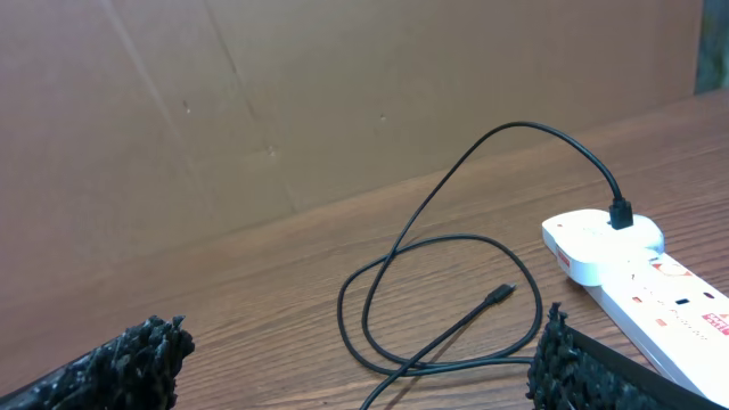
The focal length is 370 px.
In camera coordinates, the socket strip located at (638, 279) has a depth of 274 millimetres.
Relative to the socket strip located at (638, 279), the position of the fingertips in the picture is lower.
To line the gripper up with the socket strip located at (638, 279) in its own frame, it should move 206 millimetres to the right and 95 millimetres down.
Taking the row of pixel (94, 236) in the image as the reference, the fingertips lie below it.
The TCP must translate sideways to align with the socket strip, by 206 millimetres to the right.
